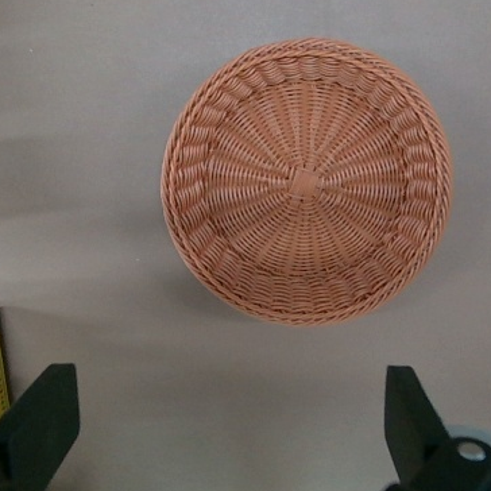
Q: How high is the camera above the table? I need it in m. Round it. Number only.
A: 0.57
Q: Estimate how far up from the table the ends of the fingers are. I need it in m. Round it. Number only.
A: 0.42
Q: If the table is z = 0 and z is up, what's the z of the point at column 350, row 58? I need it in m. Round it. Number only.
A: 0.06
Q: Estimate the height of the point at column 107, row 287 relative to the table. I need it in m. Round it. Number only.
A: 0.00
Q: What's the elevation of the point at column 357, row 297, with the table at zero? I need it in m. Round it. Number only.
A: 0.05
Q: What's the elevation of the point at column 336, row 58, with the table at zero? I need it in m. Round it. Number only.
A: 0.05
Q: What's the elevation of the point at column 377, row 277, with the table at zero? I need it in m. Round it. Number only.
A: 0.04
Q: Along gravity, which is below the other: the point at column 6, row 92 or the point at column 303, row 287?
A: point at column 6, row 92
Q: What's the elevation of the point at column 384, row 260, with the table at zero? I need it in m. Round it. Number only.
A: 0.03
